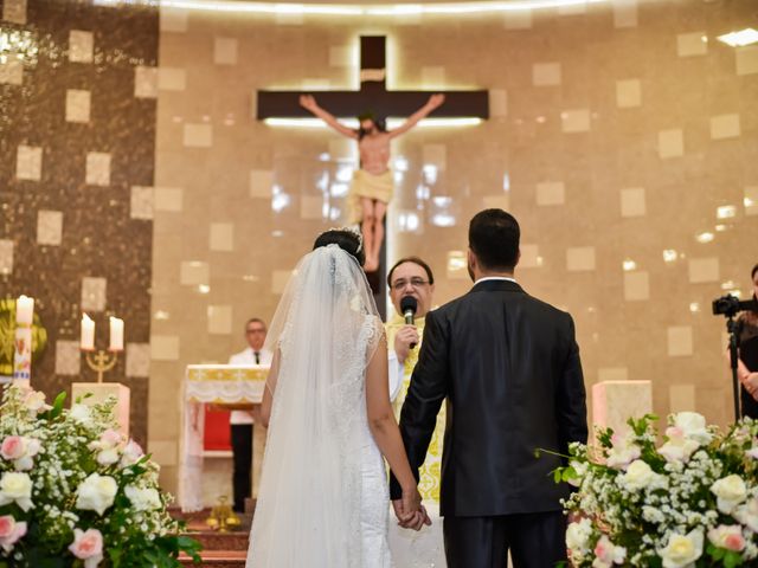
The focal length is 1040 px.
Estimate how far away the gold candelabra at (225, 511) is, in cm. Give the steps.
Opposite edges: (218, 497), (237, 527)
True size ≈ 25.2 cm
Size in pixels = √((237 − 218)² + (527 − 497)²) = 36 px
Distance = focal length × true size ÷ size in pixels = 1040 × 25.2 ÷ 36 = 728.0 cm
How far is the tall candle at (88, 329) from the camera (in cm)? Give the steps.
Opposite edges: (87, 314), (86, 351)
True size ≈ 26.5 cm
Size in pixels = √((87 − 86)² + (351 − 314)²) = 37 px
Distance = focal length × true size ÷ size in pixels = 1040 × 26.5 ÷ 37 = 744.9 cm
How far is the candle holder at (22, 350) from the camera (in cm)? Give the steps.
Opposite edges: (24, 325), (21, 382)
True size ≈ 34.4 cm
Size in pixels = √((24 − 21)² + (382 − 325)²) = 57 px
Distance = focal length × true size ÷ size in pixels = 1040 × 34.4 ÷ 57 = 627.6 cm
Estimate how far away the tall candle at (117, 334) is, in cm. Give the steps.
Opposite edges: (116, 317), (116, 352)
True size ≈ 25.3 cm
Size in pixels = 352 − 317 = 35 px
Distance = focal length × true size ÷ size in pixels = 1040 × 25.3 ÷ 35 = 751.8 cm
